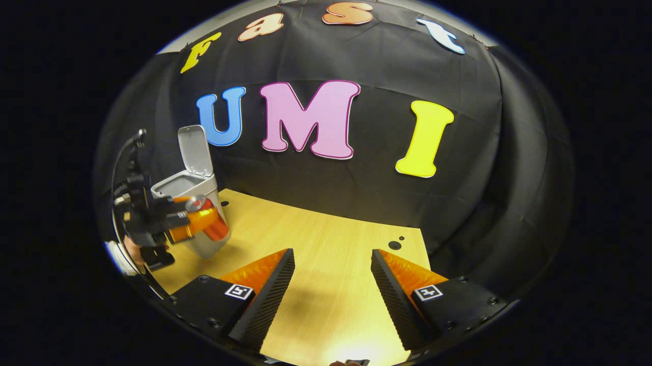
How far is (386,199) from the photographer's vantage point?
60.1 cm

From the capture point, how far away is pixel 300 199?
2.353ft

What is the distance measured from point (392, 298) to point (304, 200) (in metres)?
0.655

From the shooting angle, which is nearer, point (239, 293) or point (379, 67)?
point (239, 293)

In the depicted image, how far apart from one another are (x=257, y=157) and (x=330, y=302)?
0.661 m

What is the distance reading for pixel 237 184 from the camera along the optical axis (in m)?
0.783

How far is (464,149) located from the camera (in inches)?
16.00

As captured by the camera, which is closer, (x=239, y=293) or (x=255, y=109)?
(x=239, y=293)

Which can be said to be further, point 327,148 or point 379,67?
point 327,148

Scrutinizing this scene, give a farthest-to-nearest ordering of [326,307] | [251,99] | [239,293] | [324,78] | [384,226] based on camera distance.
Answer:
[384,226]
[251,99]
[324,78]
[326,307]
[239,293]

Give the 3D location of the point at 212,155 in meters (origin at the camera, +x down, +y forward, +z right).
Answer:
(-0.193, 0.702, -0.625)

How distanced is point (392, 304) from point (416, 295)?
0.080 feet

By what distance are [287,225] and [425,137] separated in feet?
2.083

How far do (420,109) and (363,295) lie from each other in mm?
650

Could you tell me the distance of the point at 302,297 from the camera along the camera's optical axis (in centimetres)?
35.2

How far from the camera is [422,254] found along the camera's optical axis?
505 millimetres

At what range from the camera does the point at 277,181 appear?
2.271 feet

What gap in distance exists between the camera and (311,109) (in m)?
0.468

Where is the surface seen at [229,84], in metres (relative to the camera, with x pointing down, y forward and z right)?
(-0.489, 0.453, -0.414)

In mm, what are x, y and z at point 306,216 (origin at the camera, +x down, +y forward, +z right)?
(147, 716, -96)

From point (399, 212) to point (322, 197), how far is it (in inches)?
13.03

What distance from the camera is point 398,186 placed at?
556mm

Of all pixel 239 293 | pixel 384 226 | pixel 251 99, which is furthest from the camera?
pixel 384 226
